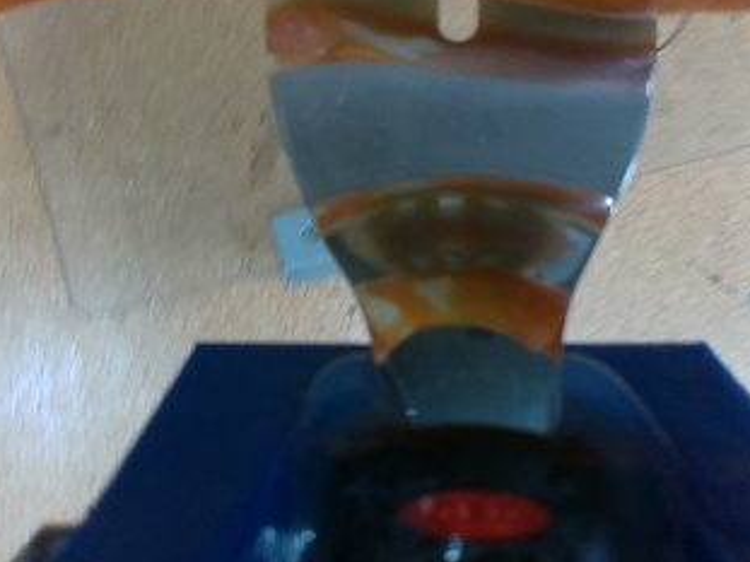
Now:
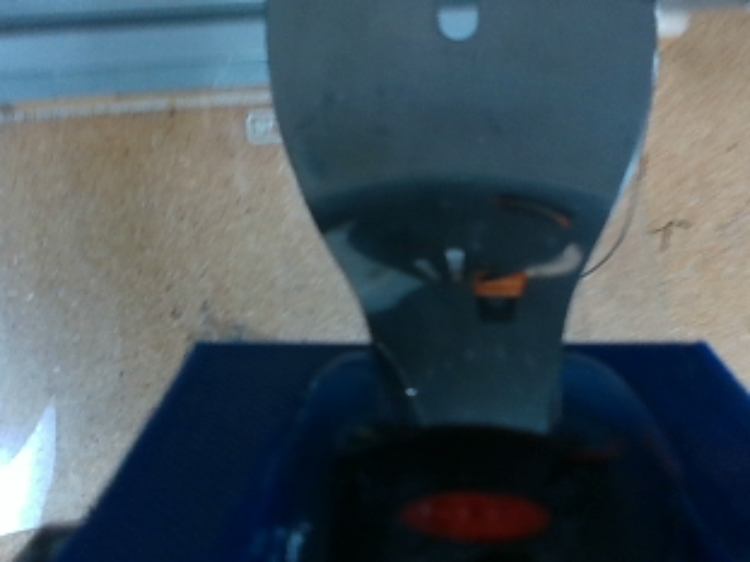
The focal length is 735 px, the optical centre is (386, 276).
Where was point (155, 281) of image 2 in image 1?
[213, 90]
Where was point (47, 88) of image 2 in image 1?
out of view
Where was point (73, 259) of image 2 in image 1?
[130, 74]
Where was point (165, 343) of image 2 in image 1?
[231, 153]
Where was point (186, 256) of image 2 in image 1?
[241, 63]
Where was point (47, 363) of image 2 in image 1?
[119, 179]
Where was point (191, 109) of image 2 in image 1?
out of view
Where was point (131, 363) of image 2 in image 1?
[201, 174]
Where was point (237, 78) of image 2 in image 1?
out of view
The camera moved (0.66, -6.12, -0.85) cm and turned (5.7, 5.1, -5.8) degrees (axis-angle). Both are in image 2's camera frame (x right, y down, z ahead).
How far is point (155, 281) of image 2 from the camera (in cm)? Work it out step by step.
Match in image 1: (213, 90)
Lens distortion: small
Without the rotation = (213, 90) rotated by (-5.7, -5.1, 5.8) degrees = (163, 143)
Parallax in y = 143 − 281 = -138 px
Pixels from centre = 143 − 276 = -133 px
Depth = (focal length × move down − pixels from centre × move ahead) ÷ parallax = (735 × (-6.12) − (-133) × (-0.85)) ÷ (-138) = (-4498.2 − 113.05) ÷ (-138) = -4611.25 ÷ (-138) = 33.4 cm
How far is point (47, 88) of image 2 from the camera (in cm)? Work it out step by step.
Match in image 1: out of view, so can't triangulate
Estimated depth ≈ 27.2 cm
